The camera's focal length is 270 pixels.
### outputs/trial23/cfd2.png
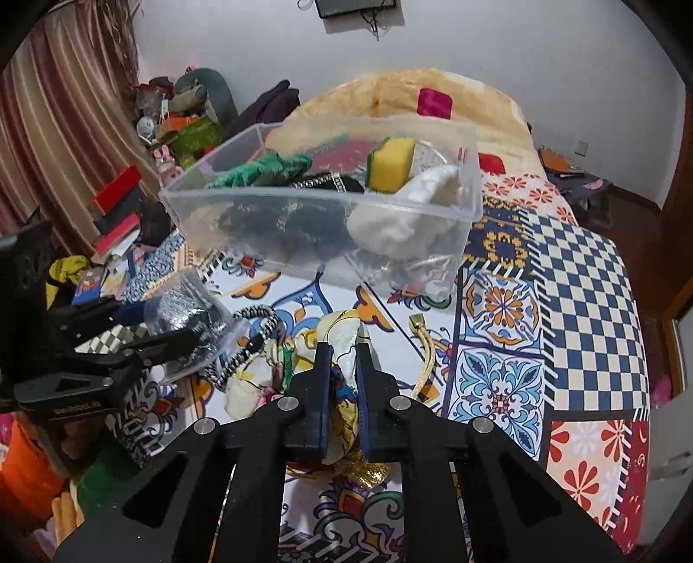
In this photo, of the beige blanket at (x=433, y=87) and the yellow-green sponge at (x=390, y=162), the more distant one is the beige blanket.
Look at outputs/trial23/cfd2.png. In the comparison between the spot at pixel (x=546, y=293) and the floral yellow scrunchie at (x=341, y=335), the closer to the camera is the floral yellow scrunchie at (x=341, y=335).
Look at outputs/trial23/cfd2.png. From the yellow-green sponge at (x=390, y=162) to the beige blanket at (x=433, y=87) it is 21.3 inches.
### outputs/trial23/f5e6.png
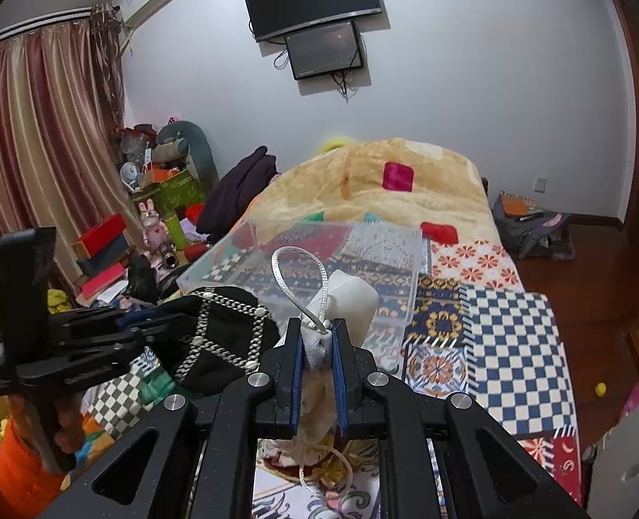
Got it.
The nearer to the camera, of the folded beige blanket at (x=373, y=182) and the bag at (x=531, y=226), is the folded beige blanket.
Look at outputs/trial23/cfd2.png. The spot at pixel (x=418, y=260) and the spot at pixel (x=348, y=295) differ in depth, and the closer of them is the spot at pixel (x=418, y=260).
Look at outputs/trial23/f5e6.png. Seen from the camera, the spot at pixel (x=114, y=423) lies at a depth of 7.9 inches.
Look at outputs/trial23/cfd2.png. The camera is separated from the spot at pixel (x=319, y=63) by 43.2 inches.
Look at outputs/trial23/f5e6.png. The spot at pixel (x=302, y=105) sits 55.3 inches from the camera.
